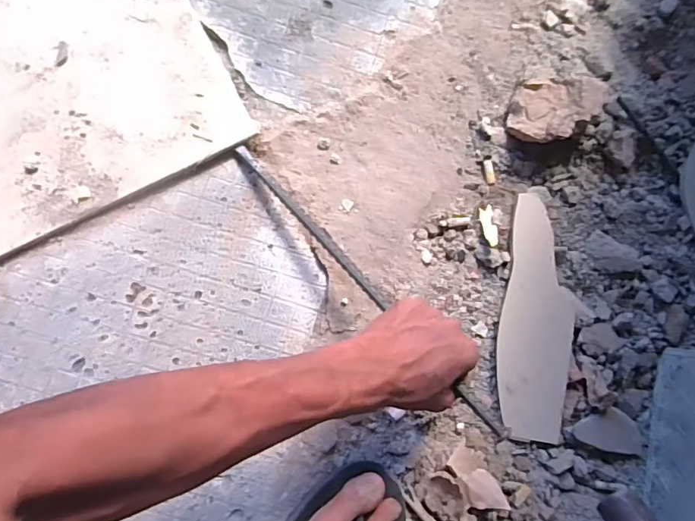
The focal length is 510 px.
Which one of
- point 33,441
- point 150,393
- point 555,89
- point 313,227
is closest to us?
point 33,441

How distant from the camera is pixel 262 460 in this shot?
0.514m

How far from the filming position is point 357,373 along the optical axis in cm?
38.0

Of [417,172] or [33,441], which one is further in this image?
[417,172]

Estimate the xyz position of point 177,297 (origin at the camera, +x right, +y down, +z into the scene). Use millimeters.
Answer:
(-176, 39, 531)

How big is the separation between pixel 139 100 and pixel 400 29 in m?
0.299

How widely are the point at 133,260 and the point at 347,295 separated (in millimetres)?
225

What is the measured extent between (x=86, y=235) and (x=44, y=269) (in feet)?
0.171

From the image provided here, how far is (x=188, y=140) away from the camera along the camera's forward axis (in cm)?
53.9

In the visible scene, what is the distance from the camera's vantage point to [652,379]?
0.577 meters

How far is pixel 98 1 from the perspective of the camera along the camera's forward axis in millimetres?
556

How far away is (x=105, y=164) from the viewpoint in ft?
1.746

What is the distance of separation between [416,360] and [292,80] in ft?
1.148

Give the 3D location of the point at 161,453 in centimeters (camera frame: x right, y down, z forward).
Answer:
(-10.2, 10.7, 28.1)

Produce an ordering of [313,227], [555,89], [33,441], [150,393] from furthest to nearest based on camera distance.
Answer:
[555,89] → [313,227] → [150,393] → [33,441]

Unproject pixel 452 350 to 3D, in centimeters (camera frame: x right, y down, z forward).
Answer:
(8.6, 7.4, 40.8)

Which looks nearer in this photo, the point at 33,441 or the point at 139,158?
the point at 33,441

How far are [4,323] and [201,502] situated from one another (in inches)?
10.35

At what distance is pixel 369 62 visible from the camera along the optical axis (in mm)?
580

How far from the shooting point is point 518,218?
0.574 m

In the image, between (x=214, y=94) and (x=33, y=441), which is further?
(x=214, y=94)

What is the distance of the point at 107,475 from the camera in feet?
0.854

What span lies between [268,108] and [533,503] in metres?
0.522
